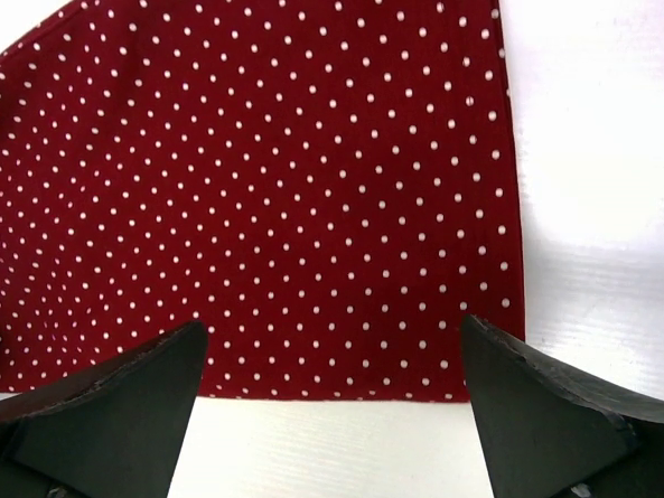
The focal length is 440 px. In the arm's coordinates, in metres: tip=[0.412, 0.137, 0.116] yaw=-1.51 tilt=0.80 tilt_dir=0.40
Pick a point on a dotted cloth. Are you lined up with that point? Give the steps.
Dotted cloth: pixel (283, 172)
Where the gripper would land if lowered vertically: (388, 290)
Offset right in the image ~ -0.054 m
Offset up in the image ~ 0.059 m
Image right, in the arm's axes = (cos(yaw), sin(yaw)) = (cos(-1.51), sin(-1.51)) = (0.061, -0.998)
Image up, in the arm's axes = (-sin(yaw), cos(yaw)) = (0.998, 0.061)
Move = offset right * image right + offset up * image up = -0.054 * (0.061, -0.998) + 0.059 * (0.998, 0.061) = (0.056, 0.057) m
Target = tip + move = (0.412, 0.137) + (0.056, 0.057) = (0.468, 0.194) m
Length of the move = sqrt(0.056**2 + 0.057**2) = 0.080 m
Lined up (within 0.02 m)? 0.080 >= 0.02, so no
